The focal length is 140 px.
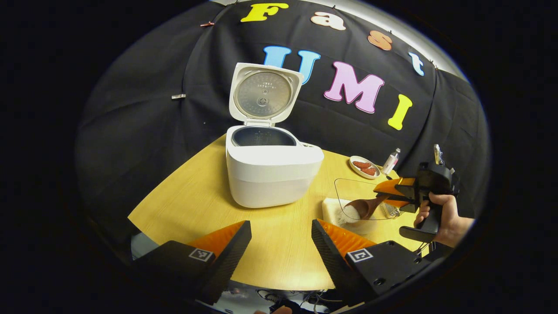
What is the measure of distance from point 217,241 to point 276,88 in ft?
1.614

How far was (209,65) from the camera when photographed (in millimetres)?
597

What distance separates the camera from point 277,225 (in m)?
0.328

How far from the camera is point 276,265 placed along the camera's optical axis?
0.730ft

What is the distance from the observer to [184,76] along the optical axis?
0.574 metres

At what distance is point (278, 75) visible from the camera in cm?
38.3

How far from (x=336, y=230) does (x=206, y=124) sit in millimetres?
952

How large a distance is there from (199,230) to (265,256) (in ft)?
0.562

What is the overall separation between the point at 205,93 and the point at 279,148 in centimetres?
76.7

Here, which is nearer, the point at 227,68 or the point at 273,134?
the point at 273,134

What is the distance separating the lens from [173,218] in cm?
25.2

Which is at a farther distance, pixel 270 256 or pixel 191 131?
pixel 191 131

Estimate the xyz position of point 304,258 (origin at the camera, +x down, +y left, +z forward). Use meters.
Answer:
(0.263, -0.056, 0.247)

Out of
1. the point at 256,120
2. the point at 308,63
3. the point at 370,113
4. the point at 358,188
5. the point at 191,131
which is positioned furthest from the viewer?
the point at 191,131

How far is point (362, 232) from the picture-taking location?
30.8 cm

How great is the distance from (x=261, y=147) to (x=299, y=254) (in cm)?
29.9

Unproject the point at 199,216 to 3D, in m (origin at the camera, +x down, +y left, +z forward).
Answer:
(0.169, 0.213, 0.292)

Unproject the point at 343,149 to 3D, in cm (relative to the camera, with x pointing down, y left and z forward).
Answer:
(-7.4, -40.7, 82.9)

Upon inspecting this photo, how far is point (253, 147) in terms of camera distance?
11.34 inches

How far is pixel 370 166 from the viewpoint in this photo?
706 millimetres

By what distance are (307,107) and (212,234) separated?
0.798m

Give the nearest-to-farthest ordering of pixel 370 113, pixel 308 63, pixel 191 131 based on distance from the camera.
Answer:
pixel 308 63, pixel 370 113, pixel 191 131

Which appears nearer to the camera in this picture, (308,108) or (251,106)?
(251,106)
